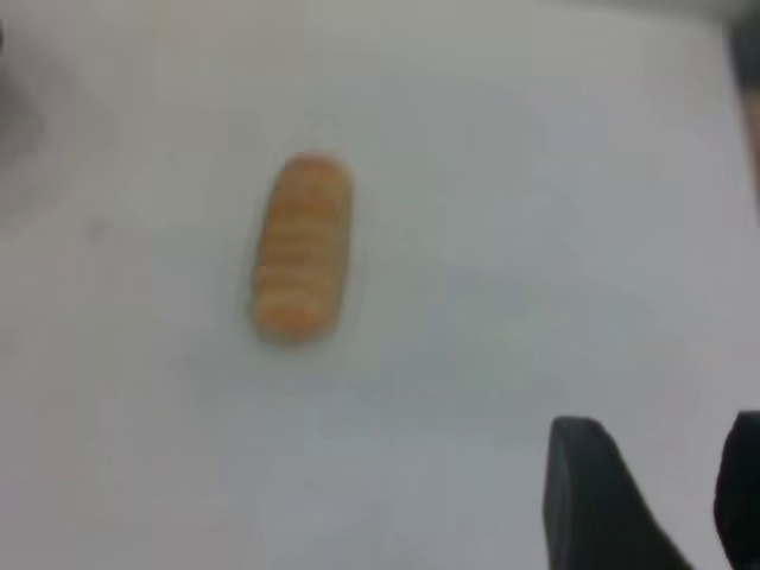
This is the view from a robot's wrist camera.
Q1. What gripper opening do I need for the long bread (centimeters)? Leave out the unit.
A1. 6.2

